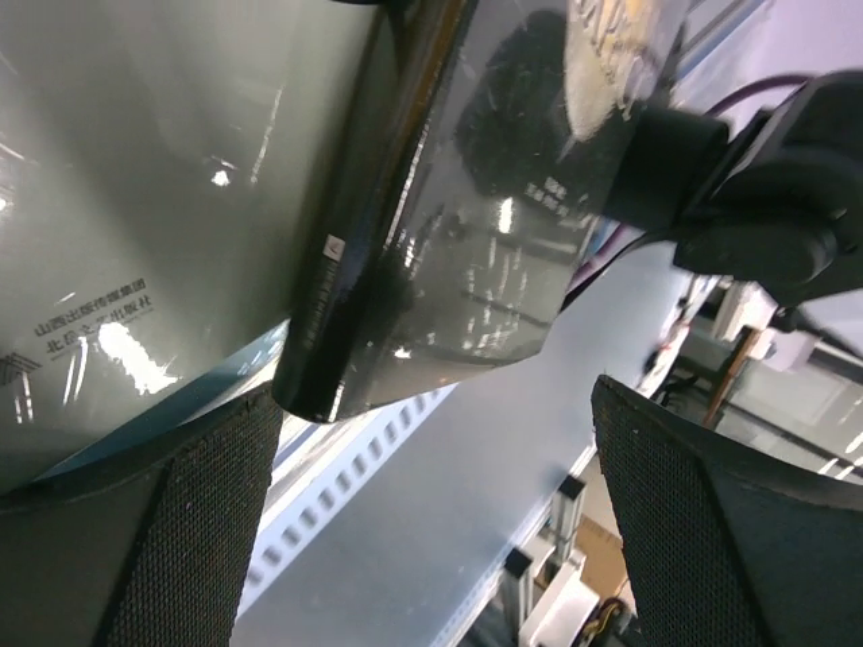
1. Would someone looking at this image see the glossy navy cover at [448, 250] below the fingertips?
No.
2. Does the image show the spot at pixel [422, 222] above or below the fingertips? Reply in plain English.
The spot at pixel [422, 222] appears above the fingertips in the image.
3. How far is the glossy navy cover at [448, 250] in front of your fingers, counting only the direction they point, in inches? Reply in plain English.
0.9 inches or so.
